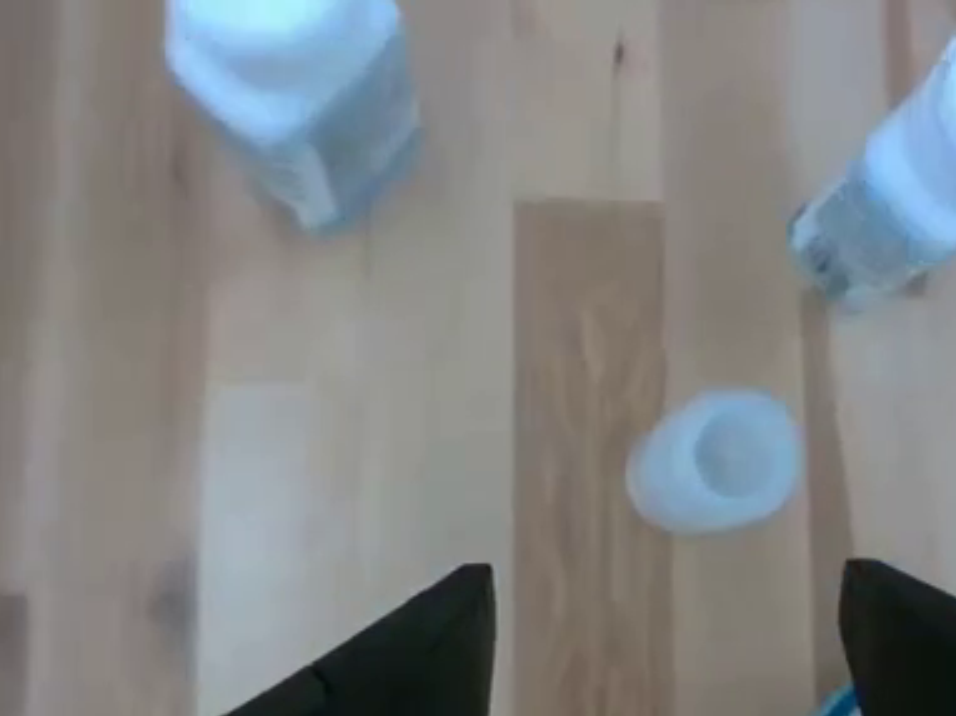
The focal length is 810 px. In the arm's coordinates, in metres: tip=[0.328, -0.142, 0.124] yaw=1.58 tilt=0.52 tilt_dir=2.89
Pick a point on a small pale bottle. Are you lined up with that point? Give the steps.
Small pale bottle: pixel (717, 461)
Where the gripper would land: (565, 591)
Offset right in the image ≈ 0.032 m
Offset up in the image ≈ 0.032 m
Image right, in the arm's axes = (cos(yaw), sin(yaw)) = (cos(1.58), sin(1.58)) = (-0.009, 1.000)
Image up, in the arm's axes = (-sin(yaw), cos(yaw)) = (-1.000, -0.009)
Move = offset right × image right + offset up × image up = 0.032 × (-0.009, 1.000) + 0.032 × (-1.000, -0.009) = (-0.032, 0.032) m
New position = tip + move = (0.328, -0.142) + (-0.032, 0.032) = (0.296, -0.110) m
Distance to move = √((-0.032)² + 0.032²) = 0.045 m
Lined up (within 0.02 m)? 0.045 ≥ 0.02, so no
